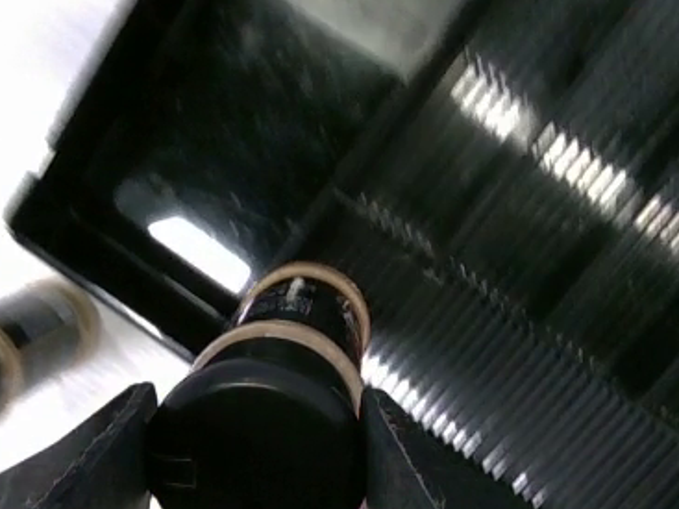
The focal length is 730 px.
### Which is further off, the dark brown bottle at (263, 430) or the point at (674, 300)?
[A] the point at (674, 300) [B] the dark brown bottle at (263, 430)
A

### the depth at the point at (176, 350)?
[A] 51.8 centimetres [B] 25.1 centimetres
B

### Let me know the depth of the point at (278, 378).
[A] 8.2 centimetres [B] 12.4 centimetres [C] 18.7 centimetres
B

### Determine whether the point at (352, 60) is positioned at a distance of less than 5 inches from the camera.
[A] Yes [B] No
B

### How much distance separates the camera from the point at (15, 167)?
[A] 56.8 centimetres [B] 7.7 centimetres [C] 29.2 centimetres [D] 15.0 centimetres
C

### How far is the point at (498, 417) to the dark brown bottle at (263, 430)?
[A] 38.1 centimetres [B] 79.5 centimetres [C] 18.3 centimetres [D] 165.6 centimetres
C

